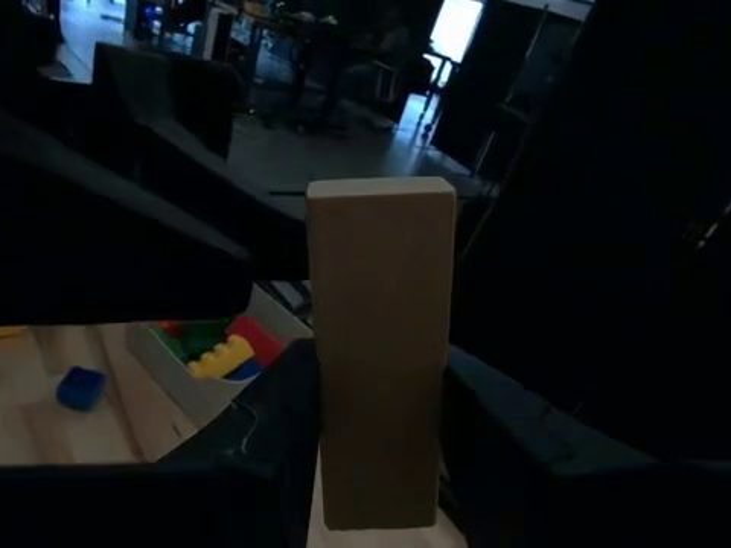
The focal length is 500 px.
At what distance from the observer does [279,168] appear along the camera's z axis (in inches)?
144.69

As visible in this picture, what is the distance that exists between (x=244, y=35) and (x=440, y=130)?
6.617 ft

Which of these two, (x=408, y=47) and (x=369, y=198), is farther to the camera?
(x=408, y=47)

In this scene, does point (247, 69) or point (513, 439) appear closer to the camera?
point (513, 439)

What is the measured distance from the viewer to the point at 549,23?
3843 mm

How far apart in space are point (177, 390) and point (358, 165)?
403.9 centimetres

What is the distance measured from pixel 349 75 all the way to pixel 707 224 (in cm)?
417.1

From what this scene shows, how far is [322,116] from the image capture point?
16.379ft

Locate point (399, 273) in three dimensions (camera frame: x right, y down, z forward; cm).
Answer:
(0.6, 0.0, 8.7)

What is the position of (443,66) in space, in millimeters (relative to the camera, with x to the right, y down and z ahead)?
(743, -1985, 4792)

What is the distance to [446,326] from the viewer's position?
92mm

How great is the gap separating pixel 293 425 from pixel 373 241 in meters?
0.034

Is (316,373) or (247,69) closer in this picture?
(316,373)

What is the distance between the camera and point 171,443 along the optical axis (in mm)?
456

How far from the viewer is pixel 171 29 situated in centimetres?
432.9

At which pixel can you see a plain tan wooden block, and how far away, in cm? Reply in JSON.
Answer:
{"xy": [378, 335], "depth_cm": 9.2}

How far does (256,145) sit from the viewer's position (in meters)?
3.943

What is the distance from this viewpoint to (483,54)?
440.2cm
